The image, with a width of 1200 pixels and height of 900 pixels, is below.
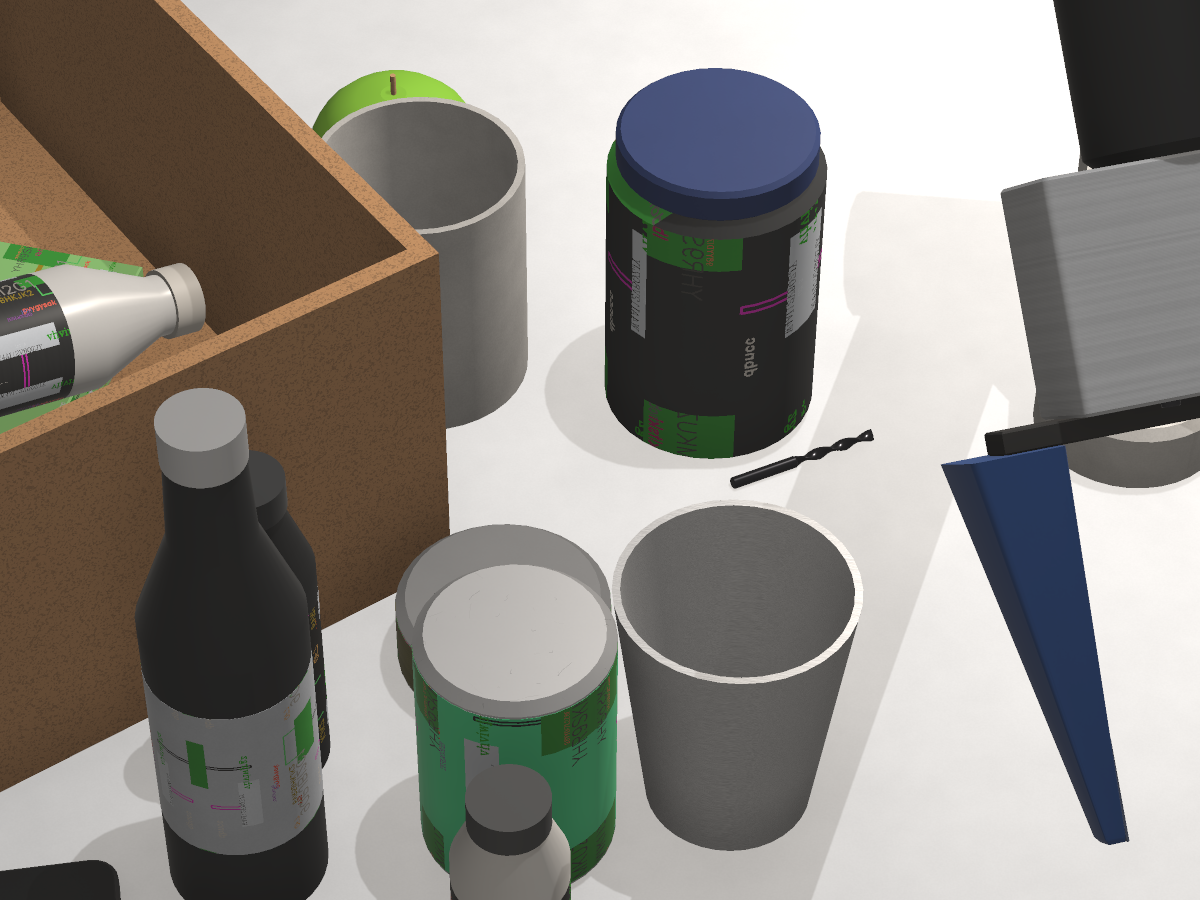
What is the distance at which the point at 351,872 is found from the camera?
124.0cm

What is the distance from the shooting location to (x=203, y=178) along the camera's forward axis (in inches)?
54.36

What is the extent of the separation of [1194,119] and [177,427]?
0.395m

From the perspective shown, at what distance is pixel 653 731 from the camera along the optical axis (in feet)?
3.964

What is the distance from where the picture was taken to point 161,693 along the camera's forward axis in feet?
3.755

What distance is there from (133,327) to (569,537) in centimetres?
20.0

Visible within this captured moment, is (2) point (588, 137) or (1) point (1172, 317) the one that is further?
(2) point (588, 137)

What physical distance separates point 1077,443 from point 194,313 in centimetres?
37.4

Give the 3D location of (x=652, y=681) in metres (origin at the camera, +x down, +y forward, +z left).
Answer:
(0.083, 1.182, -0.019)

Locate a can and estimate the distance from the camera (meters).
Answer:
(518, 700), 1.156 meters

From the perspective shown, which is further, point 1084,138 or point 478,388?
point 478,388

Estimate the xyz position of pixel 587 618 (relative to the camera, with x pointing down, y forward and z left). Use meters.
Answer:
(0.060, 1.183, 0.004)

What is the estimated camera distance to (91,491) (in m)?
1.197

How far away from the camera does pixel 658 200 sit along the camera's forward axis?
4.277ft

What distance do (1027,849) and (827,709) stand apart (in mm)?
107

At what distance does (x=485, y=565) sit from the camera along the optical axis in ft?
4.280

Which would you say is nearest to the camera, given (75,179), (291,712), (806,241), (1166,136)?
(1166,136)

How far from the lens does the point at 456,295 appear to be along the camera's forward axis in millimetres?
1358
